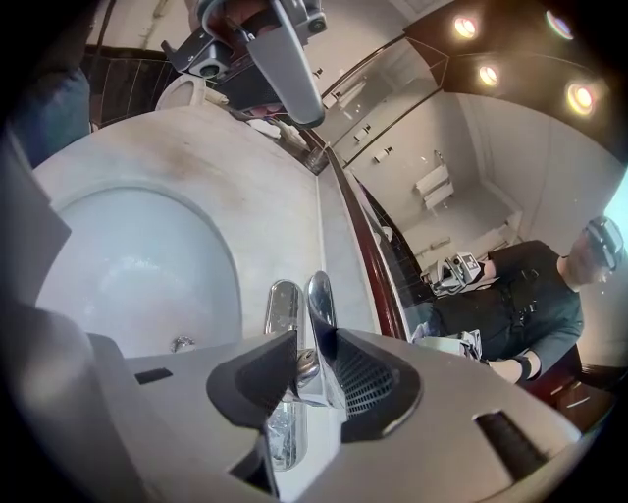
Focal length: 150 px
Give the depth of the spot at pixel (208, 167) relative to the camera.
The spot at pixel (208, 167) is at a depth of 249 mm.

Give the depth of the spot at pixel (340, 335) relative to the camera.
The spot at pixel (340, 335) is at a depth of 94 mm.

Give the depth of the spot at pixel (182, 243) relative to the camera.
The spot at pixel (182, 243) is at a depth of 162 mm.

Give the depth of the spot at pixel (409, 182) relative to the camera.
The spot at pixel (409, 182) is at a depth of 1207 mm.

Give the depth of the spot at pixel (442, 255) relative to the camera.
The spot at pixel (442, 255) is at a depth of 1261 mm.

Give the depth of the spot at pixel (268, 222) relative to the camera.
The spot at pixel (268, 222) is at a depth of 297 mm.

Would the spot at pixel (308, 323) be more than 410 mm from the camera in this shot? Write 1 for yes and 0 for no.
0

